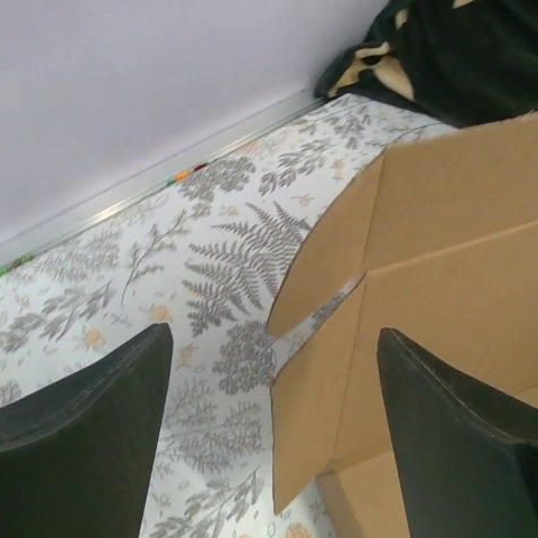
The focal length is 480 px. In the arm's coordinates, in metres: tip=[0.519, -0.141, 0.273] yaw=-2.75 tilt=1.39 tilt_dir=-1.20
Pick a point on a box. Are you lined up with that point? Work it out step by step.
Box: pixel (534, 232)
Where the gripper would land, going straight down: (242, 462)
Error right in the picture: about 0.119 m
Error up in the picture: about 0.066 m
Picture right, in the arm's axes = (cos(yaw), sin(yaw)) = (cos(-2.75), sin(-2.75)) = (-0.924, -0.382)
Picture up, in the arm's axes = (-sin(yaw), cos(yaw)) = (0.382, -0.924)
Move = error right * picture right + error up * picture up = 0.119 * (-0.924, -0.382) + 0.066 * (0.382, -0.924) = (-0.085, -0.106) m
Target = tip + move = (0.519, -0.141) + (-0.085, -0.106) = (0.434, -0.247) m
Distance to move = sqrt((-0.085)^2 + (-0.106)^2) = 0.136 m
Lined up (within 0.02 m)? 0.136 >= 0.02, so no
